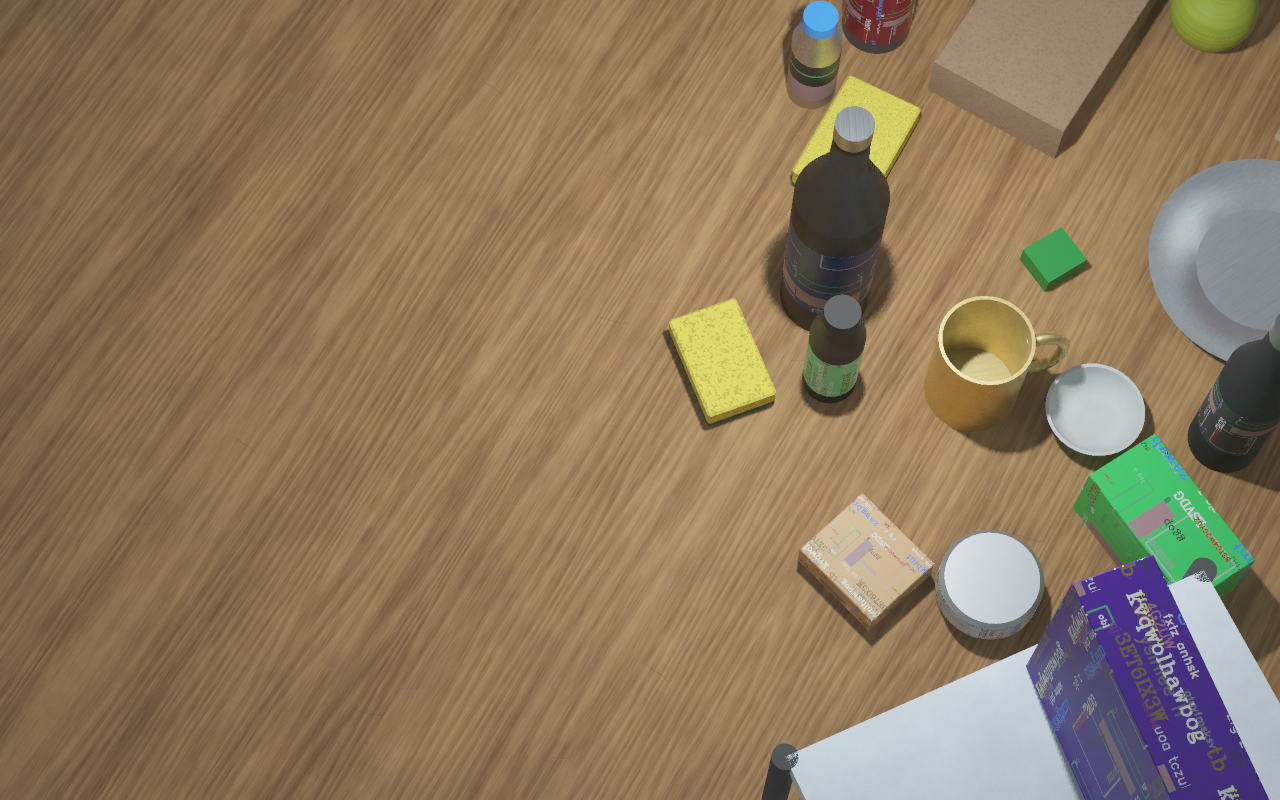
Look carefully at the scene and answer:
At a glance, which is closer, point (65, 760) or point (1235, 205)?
point (65, 760)

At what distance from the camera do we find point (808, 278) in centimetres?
195.0

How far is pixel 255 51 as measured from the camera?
2141 millimetres

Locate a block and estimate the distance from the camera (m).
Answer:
(1053, 259), 2.045 m

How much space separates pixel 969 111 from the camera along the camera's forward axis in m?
2.118

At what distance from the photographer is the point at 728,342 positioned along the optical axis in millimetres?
2008

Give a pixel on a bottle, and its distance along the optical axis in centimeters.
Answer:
(834, 350), 192.0 centimeters

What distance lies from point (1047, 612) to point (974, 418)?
0.559ft

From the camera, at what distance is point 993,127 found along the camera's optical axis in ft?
6.940

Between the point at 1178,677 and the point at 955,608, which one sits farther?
the point at 955,608

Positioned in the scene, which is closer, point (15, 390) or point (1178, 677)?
point (1178, 677)

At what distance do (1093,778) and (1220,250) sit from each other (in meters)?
0.652

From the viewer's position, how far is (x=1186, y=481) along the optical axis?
6.257 ft

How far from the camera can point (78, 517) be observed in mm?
1972

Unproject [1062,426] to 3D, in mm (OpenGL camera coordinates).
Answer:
(354, -22, -2001)

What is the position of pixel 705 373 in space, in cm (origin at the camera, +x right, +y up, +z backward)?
(5.5, 2.2, -199.7)

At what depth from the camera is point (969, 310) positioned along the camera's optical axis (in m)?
1.956

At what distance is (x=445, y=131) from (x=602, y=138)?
139 mm

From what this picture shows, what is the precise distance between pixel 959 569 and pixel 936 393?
153 millimetres
